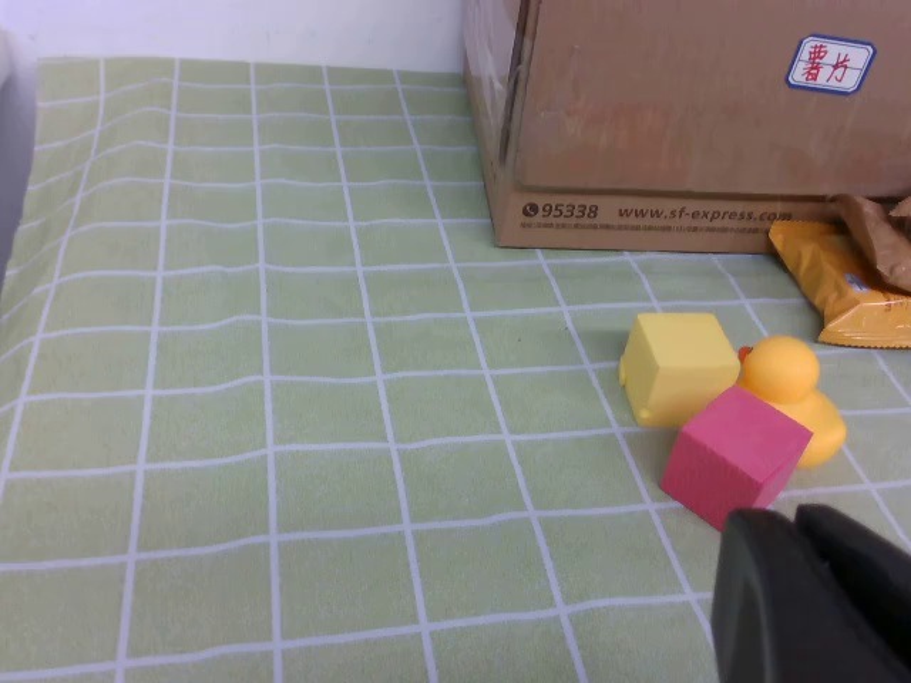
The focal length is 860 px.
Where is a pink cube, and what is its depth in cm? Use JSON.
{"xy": [733, 456], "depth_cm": 31.8}
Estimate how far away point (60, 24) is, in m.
0.566
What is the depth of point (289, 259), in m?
0.435
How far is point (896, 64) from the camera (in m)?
0.398
